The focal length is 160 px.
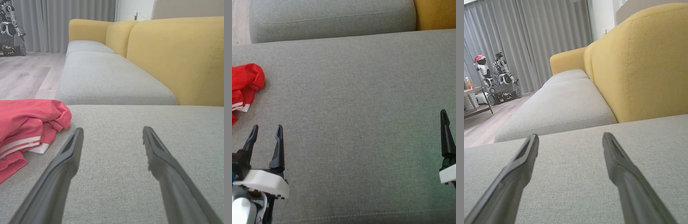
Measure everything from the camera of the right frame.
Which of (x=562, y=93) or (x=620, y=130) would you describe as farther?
(x=562, y=93)

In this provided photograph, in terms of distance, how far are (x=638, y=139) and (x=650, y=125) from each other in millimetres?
92

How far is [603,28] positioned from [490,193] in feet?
8.323

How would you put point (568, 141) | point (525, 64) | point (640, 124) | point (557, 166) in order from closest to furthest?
1. point (557, 166)
2. point (568, 141)
3. point (640, 124)
4. point (525, 64)

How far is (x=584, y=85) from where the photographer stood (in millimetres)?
1215

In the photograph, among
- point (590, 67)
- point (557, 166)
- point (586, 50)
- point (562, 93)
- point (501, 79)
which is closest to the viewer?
point (557, 166)

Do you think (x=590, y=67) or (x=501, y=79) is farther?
(x=501, y=79)

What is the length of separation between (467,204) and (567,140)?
244mm

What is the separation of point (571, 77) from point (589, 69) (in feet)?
0.704

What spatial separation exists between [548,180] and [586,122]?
39.9 cm

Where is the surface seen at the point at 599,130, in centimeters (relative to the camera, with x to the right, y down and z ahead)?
(6.7, 5.2, 44.7)

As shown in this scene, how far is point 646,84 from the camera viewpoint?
1.798ft

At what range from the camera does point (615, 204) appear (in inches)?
8.26

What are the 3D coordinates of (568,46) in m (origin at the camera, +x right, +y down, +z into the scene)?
(-0.178, -1.438, 3.610)

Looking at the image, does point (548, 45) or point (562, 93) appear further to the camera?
point (548, 45)

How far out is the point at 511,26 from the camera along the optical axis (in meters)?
3.477

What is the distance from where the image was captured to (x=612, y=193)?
0.745ft

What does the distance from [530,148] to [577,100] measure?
735 millimetres

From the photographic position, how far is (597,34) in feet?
9.437

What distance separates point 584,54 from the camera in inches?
99.81

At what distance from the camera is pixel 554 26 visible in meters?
3.496

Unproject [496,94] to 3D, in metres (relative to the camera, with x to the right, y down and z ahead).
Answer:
(-1.639, -0.366, 3.211)

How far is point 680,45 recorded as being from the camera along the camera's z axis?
506 mm
